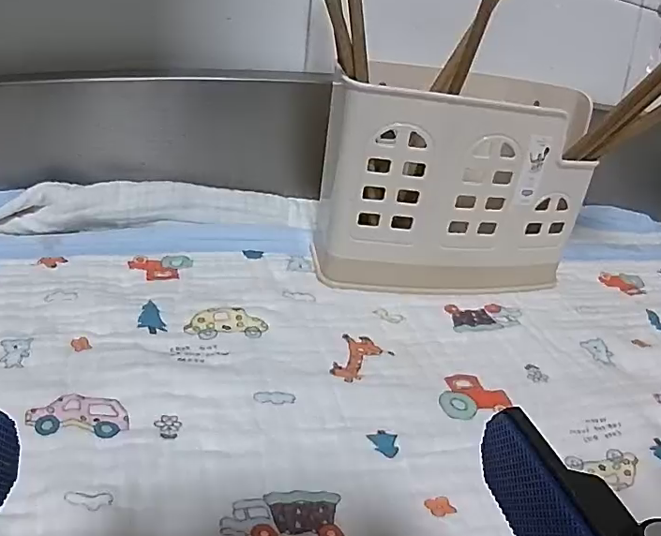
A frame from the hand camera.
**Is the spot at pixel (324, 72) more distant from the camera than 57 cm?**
no

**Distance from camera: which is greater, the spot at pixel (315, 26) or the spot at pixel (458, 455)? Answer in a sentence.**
It would be the spot at pixel (315, 26).

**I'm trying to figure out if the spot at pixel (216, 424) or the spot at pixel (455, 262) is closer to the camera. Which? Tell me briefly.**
The spot at pixel (216, 424), by the look of it.

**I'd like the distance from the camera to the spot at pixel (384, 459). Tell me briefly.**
27.5 cm or so.

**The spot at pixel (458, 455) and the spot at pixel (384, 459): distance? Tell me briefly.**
approx 3.9 cm

